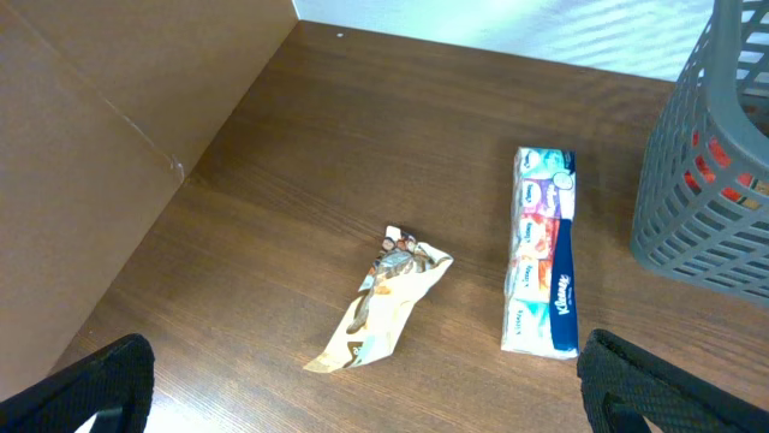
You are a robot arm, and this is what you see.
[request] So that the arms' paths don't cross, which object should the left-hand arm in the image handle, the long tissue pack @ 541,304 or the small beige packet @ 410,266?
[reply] The small beige packet
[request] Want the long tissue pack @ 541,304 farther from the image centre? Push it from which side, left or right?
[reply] Left
